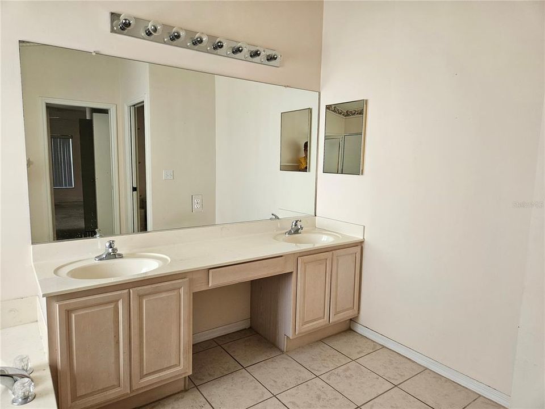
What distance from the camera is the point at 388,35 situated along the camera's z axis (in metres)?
2.54

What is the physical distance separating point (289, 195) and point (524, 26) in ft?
6.09

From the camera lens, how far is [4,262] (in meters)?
1.90

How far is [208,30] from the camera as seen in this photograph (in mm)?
2447

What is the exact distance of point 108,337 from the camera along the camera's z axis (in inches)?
68.7

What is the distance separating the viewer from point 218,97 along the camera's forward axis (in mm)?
2564

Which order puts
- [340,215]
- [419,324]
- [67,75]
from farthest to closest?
[340,215] > [419,324] > [67,75]

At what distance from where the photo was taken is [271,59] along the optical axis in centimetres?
273

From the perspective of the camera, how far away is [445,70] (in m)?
2.22

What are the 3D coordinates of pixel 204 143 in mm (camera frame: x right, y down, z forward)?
(-483, -431, 2545)

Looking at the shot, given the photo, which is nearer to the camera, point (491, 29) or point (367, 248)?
point (491, 29)

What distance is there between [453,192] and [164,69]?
1974 millimetres

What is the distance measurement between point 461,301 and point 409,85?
4.69 ft

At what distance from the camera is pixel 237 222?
8.98 feet

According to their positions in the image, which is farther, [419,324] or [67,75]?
[419,324]

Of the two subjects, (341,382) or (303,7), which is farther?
(303,7)

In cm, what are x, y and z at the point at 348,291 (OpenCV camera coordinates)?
(58, 67, 278)

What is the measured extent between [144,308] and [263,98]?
176 cm

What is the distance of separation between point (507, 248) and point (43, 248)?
255 centimetres

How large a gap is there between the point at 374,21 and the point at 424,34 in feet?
1.48

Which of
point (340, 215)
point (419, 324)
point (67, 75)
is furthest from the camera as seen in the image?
point (340, 215)

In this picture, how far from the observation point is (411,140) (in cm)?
243

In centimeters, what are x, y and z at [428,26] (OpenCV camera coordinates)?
(99, -113, 230)
